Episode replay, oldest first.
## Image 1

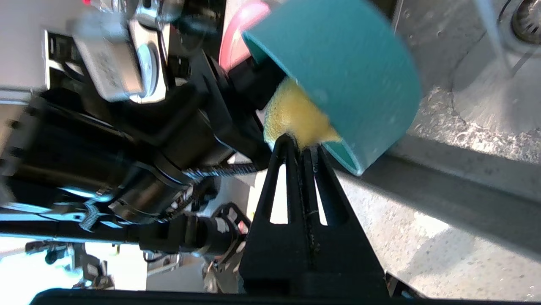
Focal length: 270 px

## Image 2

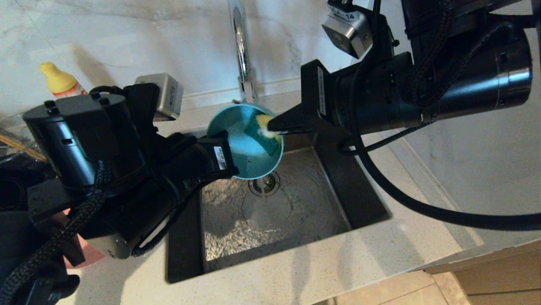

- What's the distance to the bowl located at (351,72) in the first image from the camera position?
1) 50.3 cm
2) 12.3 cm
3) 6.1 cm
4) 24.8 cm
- 2) 12.3 cm
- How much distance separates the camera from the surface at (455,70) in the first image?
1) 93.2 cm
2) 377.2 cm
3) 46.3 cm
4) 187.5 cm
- 3) 46.3 cm
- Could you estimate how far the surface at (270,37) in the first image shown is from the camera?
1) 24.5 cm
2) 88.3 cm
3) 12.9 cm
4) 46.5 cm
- 3) 12.9 cm
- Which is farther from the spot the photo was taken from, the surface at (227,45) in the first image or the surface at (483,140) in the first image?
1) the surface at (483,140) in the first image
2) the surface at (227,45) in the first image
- 2) the surface at (227,45) in the first image
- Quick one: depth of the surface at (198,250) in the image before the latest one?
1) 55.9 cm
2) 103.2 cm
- 1) 55.9 cm
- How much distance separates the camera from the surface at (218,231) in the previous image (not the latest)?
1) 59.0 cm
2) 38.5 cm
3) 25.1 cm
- 1) 59.0 cm
